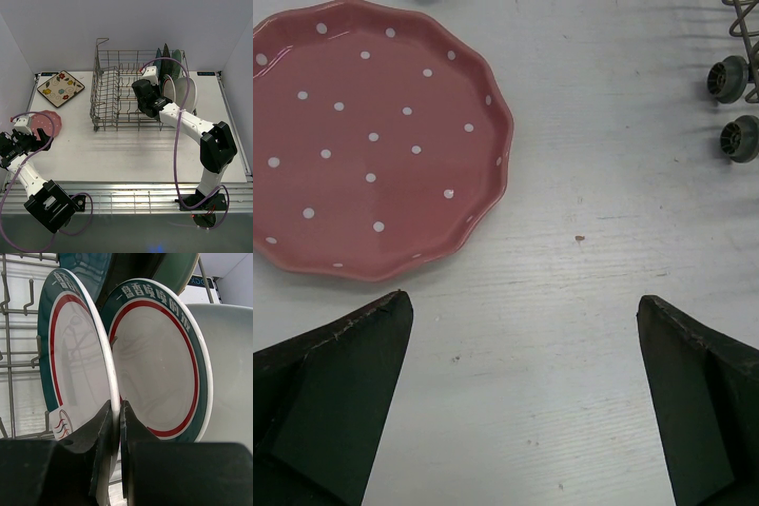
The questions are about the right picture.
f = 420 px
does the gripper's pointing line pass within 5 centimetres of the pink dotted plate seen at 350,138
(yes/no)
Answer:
no
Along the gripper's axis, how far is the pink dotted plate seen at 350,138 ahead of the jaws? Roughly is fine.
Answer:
approximately 15 centimetres
